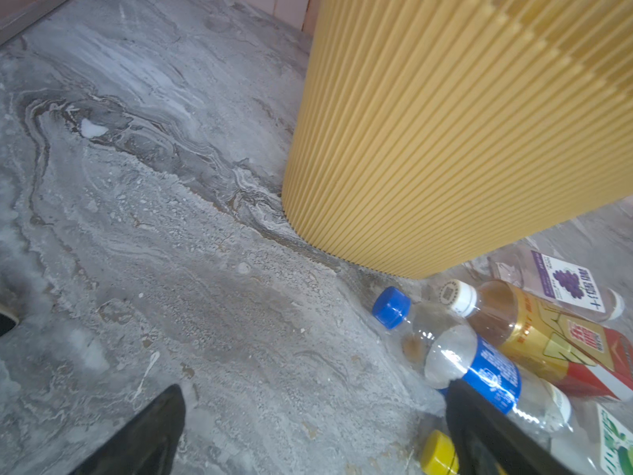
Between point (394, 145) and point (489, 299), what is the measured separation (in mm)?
183

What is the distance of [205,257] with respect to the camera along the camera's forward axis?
0.224 m

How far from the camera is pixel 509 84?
0.343 ft

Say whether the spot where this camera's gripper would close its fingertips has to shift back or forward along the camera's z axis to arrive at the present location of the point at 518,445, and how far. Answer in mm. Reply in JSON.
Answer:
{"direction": "back", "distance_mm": 29}

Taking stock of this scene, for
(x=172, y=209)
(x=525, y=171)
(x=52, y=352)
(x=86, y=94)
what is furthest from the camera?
(x=86, y=94)

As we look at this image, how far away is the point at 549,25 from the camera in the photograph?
3.48 inches

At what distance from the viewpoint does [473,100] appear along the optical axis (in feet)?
0.372

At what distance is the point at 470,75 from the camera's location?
10.5 centimetres

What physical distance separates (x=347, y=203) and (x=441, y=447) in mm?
181

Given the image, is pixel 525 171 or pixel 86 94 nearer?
pixel 525 171

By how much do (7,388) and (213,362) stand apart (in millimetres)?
115

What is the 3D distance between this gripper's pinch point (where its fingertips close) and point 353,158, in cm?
12.0

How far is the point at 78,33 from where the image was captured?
282 mm

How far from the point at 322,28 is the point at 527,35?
0.305 feet

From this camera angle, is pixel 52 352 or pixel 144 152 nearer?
pixel 52 352

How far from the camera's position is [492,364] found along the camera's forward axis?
0.653 feet

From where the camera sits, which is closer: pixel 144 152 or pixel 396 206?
pixel 396 206

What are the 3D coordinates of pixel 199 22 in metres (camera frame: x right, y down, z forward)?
(-0.151, -0.259, 0.351)

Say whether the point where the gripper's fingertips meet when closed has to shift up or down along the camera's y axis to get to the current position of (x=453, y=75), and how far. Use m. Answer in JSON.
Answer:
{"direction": "up", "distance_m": 0.113}

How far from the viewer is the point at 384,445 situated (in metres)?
0.207

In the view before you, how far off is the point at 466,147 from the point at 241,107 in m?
0.260

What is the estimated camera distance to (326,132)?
164 mm

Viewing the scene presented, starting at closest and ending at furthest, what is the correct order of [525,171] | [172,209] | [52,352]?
[525,171] → [52,352] → [172,209]

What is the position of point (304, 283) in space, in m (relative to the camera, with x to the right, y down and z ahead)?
(-0.012, 0.040, 0.243)

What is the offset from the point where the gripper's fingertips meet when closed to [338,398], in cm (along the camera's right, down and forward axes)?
(1.9, 6.7, 11.7)

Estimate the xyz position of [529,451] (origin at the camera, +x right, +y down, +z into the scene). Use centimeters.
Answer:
(5.0, 4.7, 6.2)

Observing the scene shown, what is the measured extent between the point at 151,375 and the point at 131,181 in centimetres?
15.1
